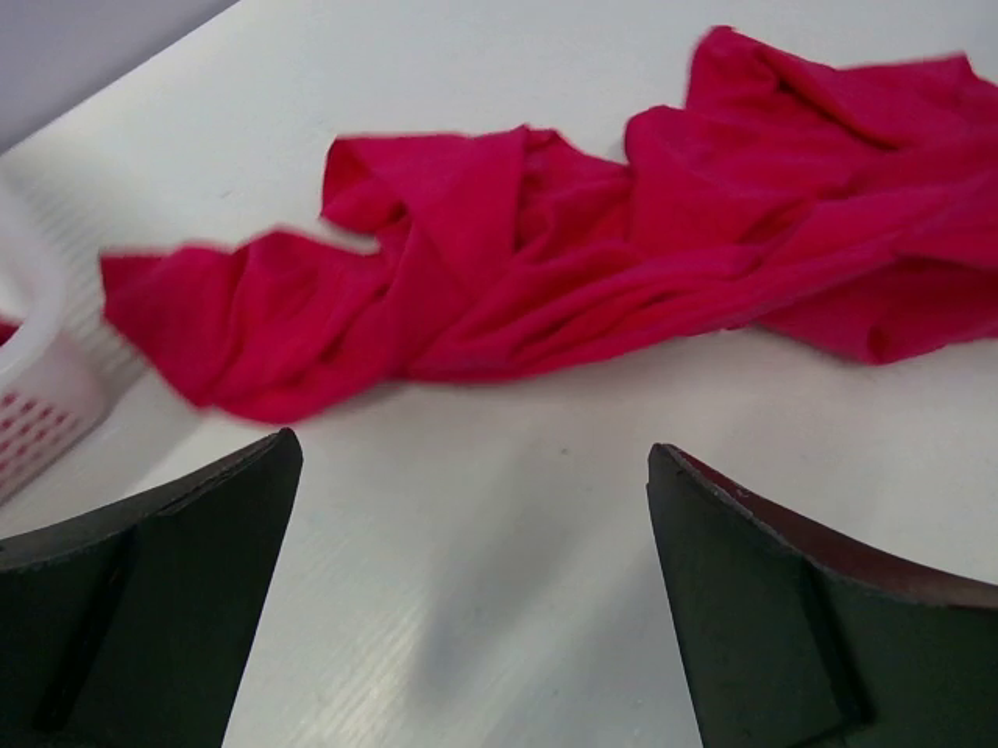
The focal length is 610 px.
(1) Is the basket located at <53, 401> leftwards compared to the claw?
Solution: Yes
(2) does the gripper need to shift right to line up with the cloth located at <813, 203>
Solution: Yes
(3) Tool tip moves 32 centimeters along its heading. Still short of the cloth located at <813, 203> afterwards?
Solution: No
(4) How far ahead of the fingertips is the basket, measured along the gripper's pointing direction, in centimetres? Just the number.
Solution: 8.1
